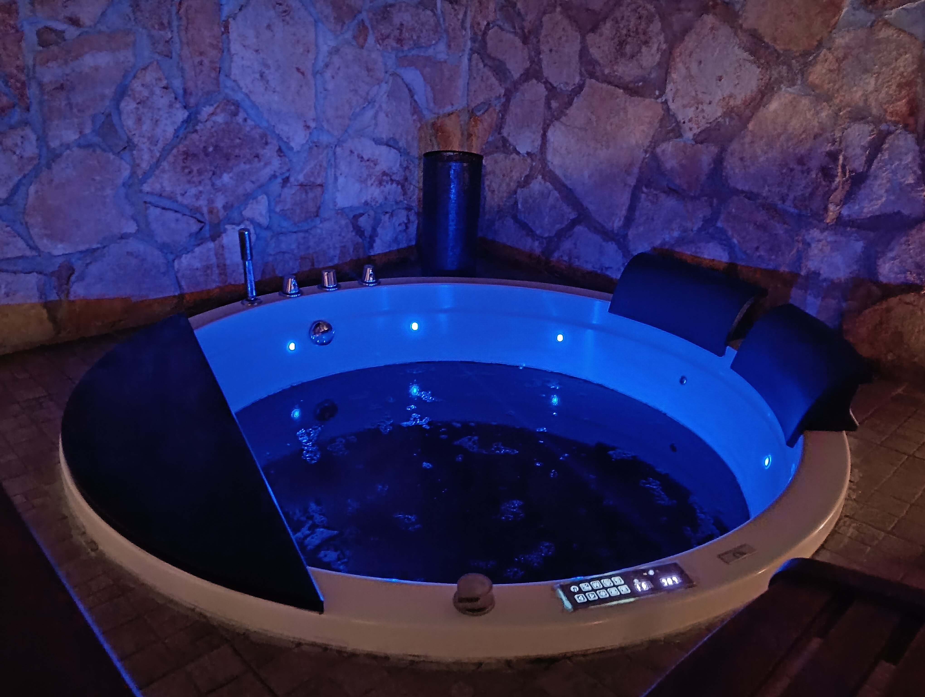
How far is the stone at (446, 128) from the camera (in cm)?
299.7
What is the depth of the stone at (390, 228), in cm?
291.5
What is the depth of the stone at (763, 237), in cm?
221.0
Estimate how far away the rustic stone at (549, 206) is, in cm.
281.1
